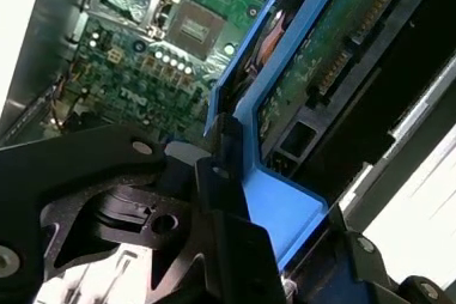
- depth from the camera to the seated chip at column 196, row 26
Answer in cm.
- 41.5 centimeters.
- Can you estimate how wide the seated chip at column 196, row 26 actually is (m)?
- 0.041 meters.
